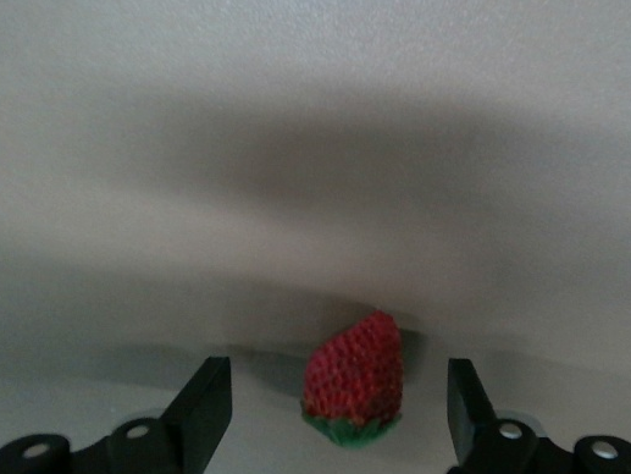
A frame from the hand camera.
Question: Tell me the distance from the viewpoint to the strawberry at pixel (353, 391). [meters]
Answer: ~0.133 m.

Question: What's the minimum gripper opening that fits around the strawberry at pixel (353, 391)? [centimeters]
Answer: ~2.8 cm.

